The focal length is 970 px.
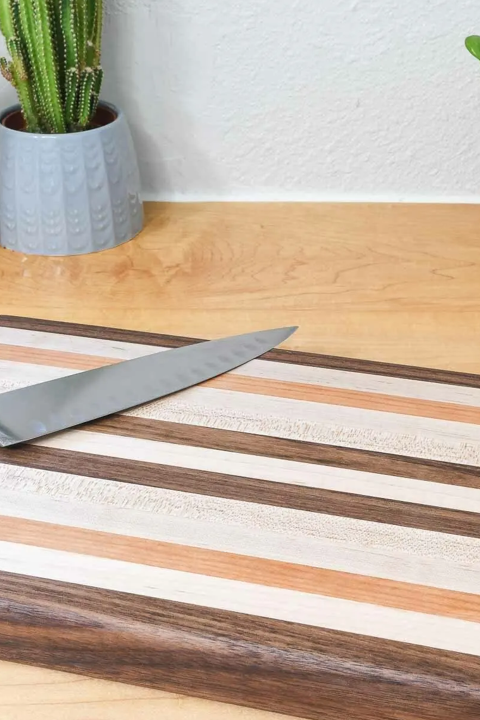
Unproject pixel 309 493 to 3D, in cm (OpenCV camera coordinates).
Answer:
(4, 8, 59)

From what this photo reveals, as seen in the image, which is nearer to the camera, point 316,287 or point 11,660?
point 11,660

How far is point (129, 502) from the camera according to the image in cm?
59

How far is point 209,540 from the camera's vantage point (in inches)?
21.8

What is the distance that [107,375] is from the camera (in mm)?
695

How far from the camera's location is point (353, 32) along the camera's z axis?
3.21ft

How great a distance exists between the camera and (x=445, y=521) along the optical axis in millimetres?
564

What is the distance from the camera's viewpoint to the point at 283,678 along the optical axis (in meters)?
0.49

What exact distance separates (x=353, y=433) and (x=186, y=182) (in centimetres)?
52

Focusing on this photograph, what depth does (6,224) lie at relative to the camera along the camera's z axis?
0.97 meters

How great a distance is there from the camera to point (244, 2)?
0.97 metres

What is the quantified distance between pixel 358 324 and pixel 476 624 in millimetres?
389

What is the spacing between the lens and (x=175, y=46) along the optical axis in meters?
1.00

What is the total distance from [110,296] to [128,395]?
0.24 metres

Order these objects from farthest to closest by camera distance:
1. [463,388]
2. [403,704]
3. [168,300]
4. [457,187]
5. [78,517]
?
[457,187], [168,300], [463,388], [78,517], [403,704]

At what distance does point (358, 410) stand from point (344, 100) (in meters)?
0.47

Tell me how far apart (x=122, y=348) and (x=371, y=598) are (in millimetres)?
315

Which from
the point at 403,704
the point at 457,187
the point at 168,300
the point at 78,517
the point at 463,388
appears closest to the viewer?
the point at 403,704

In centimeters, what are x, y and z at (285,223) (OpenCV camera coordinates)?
(5, -15, 104)

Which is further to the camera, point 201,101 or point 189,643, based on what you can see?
point 201,101

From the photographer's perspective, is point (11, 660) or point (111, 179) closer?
point (11, 660)

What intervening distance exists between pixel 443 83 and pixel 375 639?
68cm

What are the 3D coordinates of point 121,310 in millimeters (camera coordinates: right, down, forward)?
(-106, -45, 877)
